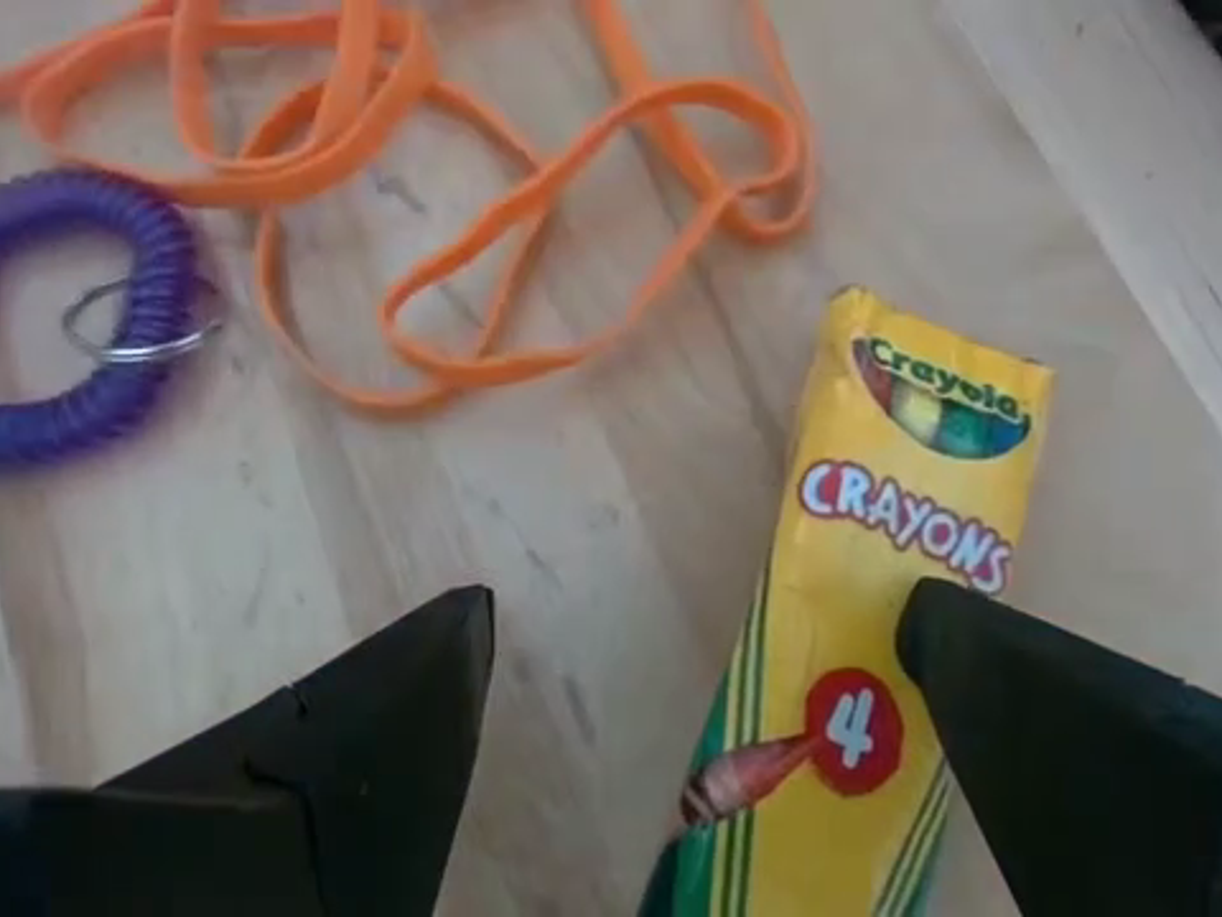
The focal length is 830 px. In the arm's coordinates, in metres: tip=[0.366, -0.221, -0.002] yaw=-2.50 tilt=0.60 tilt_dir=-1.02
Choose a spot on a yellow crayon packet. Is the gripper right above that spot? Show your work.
Yellow crayon packet: at (889, 533)
Where the gripper would land: (701, 611)
Gap right in the picture ≈ 0.022 m
Gap up in the picture ≈ 0.009 m
Picture right, in the arm's axes = (cos(yaw), sin(yaw)) = (cos(-2.50), sin(-2.50)) = (-0.801, -0.598)
Picture up, in the arm's axes = (-sin(yaw), cos(yaw)) = (0.598, -0.801)
Move = gap right · picture right + gap up · picture up = 0.022 · (-0.801, -0.598) + 0.009 · (0.598, -0.801) = (-0.012, -0.020) m
New position = tip + move = (0.366, -0.221) + (-0.012, -0.020) = (0.354, -0.241) m
Distance to move = √((-0.012)² + (-0.020)²) = 0.023 m
Lined up (within 0.02 m)? 0.023 ≥ 0.02, so no
